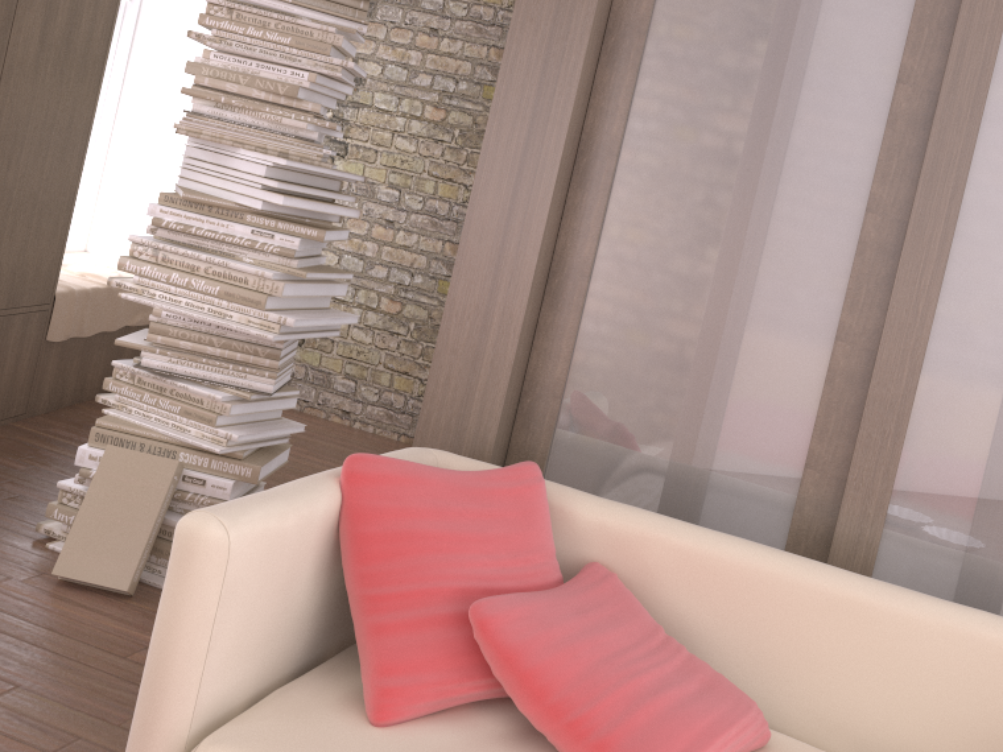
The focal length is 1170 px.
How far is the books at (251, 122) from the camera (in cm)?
372.2
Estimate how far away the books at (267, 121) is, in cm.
371.9
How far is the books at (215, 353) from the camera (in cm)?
369.0
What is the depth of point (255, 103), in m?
3.701
